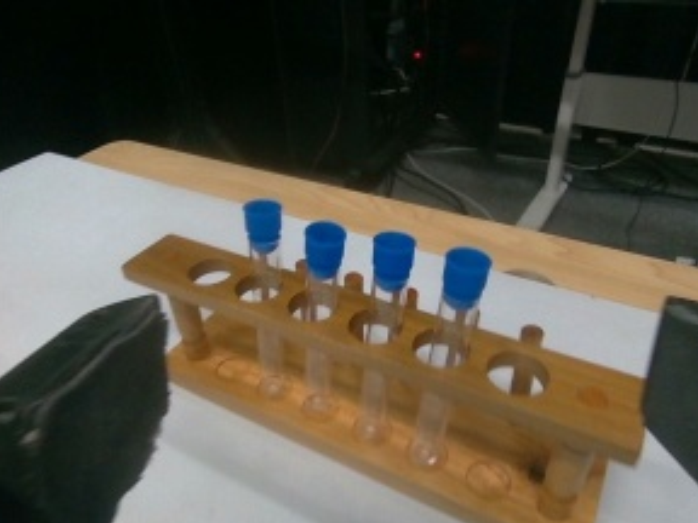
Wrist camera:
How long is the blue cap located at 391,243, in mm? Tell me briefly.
The real-world length of the blue cap located at 391,243 comes to approximately 21 millimetres.

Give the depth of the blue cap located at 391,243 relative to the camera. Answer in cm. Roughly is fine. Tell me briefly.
The distance from the camera to the blue cap located at 391,243 is 20 centimetres.

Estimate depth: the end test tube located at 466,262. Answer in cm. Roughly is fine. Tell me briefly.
The end test tube located at 466,262 has a depth from the camera of 18 centimetres.

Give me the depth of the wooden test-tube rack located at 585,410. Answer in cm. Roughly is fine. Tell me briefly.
The wooden test-tube rack located at 585,410 has a depth from the camera of 18 centimetres.

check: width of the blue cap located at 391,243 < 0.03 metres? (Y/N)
Y.

